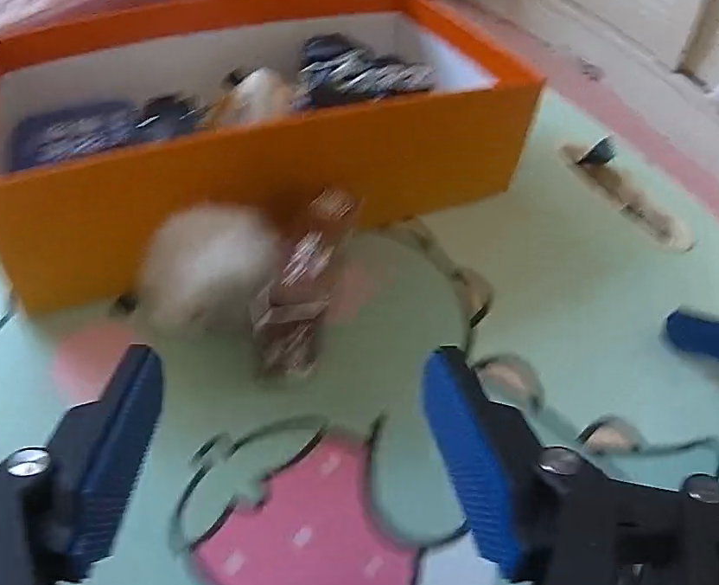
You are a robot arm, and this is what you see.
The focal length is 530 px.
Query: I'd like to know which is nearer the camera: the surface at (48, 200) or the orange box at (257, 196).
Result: The surface at (48, 200).
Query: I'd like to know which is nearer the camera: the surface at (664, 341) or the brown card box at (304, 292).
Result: The brown card box at (304, 292).
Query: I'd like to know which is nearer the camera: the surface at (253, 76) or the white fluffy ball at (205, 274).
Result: The white fluffy ball at (205, 274).
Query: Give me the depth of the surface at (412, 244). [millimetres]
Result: Maybe 261 millimetres.
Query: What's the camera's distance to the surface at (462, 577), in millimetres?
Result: 166 millimetres, roughly.
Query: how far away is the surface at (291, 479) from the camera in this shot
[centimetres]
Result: 17.8 centimetres from the camera.
